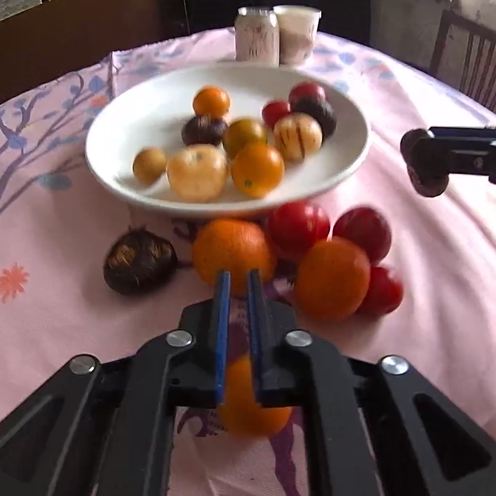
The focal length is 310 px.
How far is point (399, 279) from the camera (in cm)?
15.6
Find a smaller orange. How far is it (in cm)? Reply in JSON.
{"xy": [250, 419], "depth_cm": 10.5}
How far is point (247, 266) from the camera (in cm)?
15.3
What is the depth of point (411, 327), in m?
0.155
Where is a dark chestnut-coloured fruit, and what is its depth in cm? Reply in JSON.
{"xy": [139, 258], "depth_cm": 17.3}
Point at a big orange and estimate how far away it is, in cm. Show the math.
Position in the image: (232, 251)
Endpoints: (199, 274), (266, 235)
Size in the image = sqrt((266 - 199)**2 + (274 - 235)**2) = 78 px
Physical size ~ 4.1 cm
Distance = focal length * physical size / size in the image = 310 * 4.1 / 78 = 16.3 cm
